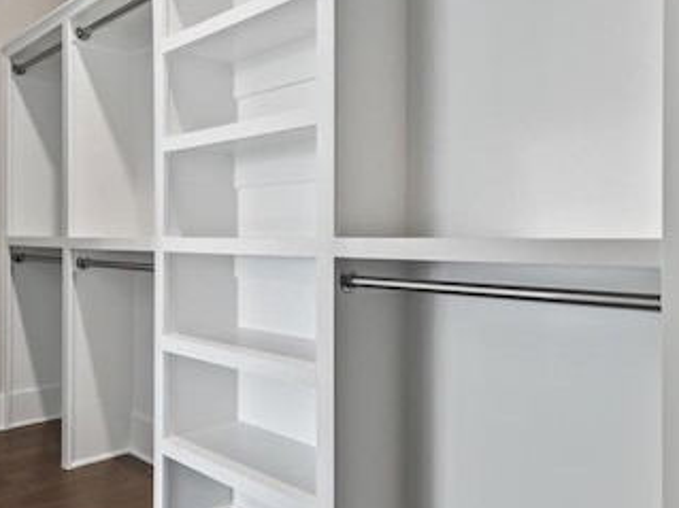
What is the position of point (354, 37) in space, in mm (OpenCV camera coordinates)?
(37, -524, 1612)

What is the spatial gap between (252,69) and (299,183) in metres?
0.47

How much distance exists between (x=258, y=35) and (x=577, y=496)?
152 centimetres

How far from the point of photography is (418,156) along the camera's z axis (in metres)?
1.75

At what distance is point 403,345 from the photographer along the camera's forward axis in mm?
1788

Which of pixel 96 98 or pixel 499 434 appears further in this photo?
pixel 96 98

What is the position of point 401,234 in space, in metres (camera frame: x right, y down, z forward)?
(0.16, -0.05, 1.75)

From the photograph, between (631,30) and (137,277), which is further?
(137,277)

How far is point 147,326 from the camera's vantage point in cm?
293

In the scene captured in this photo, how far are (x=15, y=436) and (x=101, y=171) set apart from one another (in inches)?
54.1

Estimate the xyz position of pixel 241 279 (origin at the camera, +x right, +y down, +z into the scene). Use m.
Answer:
(-0.34, 0.09, 2.34)

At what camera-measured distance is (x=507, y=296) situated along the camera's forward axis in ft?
4.42

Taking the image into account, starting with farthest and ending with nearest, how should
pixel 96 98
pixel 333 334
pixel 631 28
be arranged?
pixel 96 98, pixel 333 334, pixel 631 28

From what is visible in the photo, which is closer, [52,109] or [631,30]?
[631,30]

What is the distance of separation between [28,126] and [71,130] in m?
0.71

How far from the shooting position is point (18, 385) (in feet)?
11.0

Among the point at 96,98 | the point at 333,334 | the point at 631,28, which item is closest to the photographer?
the point at 631,28

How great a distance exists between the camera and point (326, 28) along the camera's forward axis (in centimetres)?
156

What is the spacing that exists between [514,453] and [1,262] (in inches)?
109

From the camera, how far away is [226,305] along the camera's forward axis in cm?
234

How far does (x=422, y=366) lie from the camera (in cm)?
176

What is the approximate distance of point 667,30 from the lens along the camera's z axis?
103 centimetres

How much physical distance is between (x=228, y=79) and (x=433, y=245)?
1.26m
